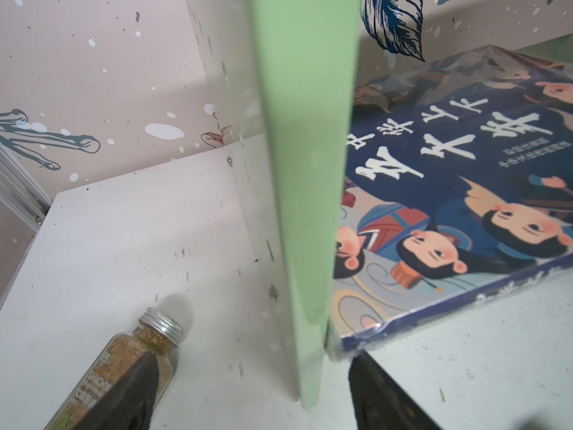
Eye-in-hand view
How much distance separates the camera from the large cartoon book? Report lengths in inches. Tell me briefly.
Maybe 4.5 inches.
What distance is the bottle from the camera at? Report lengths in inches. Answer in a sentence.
It's about 8.6 inches away.
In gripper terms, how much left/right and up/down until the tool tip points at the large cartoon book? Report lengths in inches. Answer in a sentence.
Slide 4.1 inches right and 1.6 inches up.
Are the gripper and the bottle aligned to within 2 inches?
No
